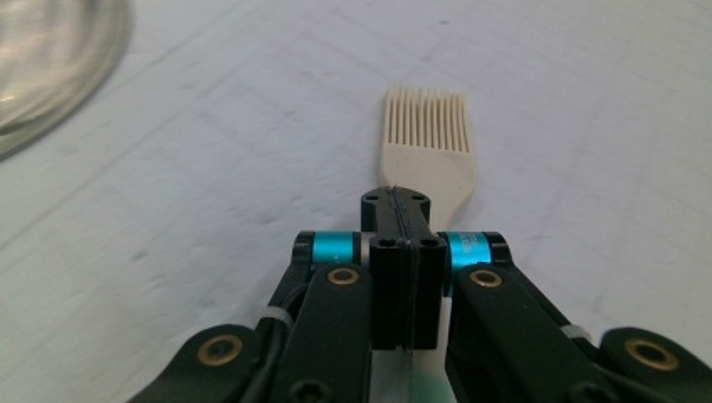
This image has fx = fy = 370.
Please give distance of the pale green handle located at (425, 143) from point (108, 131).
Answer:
Roughly 4.3 inches in a straight line.
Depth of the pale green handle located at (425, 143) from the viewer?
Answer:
Roughly 5.0 inches from the viewpoint.
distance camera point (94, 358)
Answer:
Close to 3.6 inches.
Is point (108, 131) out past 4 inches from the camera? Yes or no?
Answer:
yes
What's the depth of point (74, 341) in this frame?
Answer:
Looks like 3.7 inches.
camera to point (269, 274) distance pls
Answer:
Depth: 4.2 inches.
